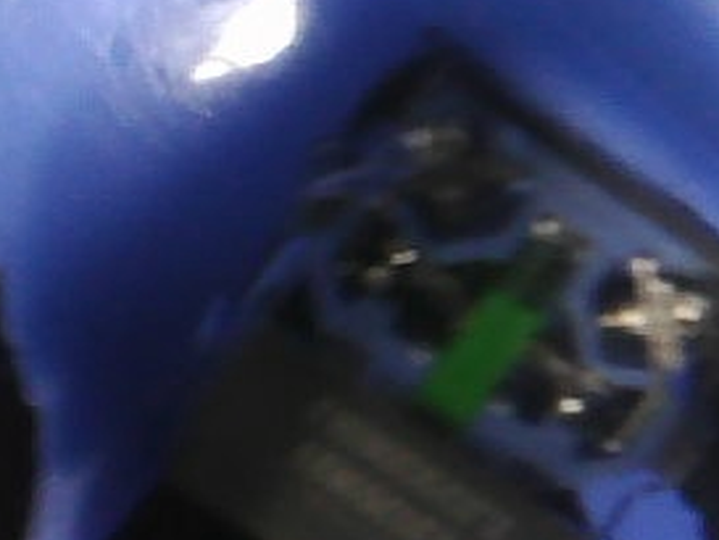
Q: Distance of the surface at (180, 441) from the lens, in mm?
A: 105 mm.
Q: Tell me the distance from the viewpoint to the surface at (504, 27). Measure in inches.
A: 4.9 in.
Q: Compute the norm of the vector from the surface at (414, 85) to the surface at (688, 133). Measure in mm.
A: 32 mm.
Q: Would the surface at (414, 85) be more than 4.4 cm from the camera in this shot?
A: Yes.
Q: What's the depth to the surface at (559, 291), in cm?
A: 10.2 cm.
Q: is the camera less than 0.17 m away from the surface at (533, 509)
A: Yes.
